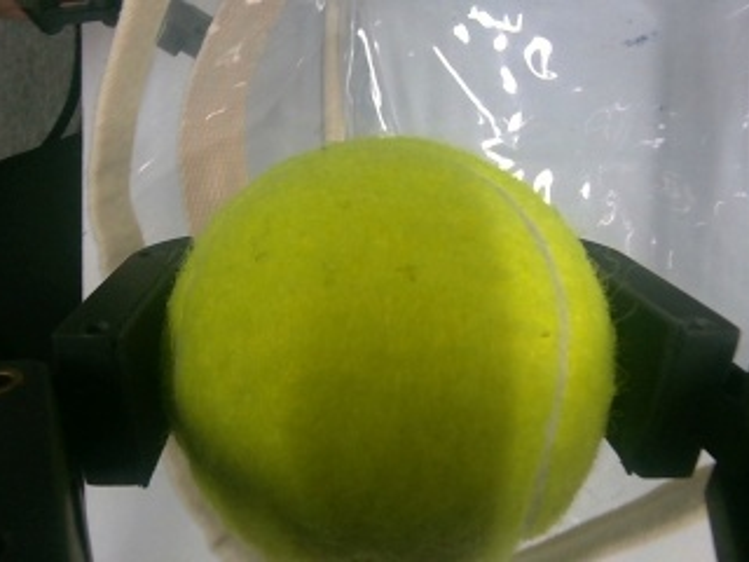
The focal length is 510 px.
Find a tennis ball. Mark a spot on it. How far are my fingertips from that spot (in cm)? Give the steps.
Where the fingertips would meet: at (374, 310), depth ≈ 11.2 cm
Tennis ball: at (392, 331), depth ≈ 6.3 cm
Forward = object depth - fingertip depth = 6.3 - 11.2 = -4.9 cm
Right of the fingertips ≈ -0.2 cm
Down from the fingertips ≈ 0.0 cm
Total distance = √(forward² + right² + down²) = √((-4.9)² + (-0.2)² + 0.0²) = 4.9 cm
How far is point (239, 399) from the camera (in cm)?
6.7
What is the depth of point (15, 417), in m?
0.063
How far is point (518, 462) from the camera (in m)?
0.063
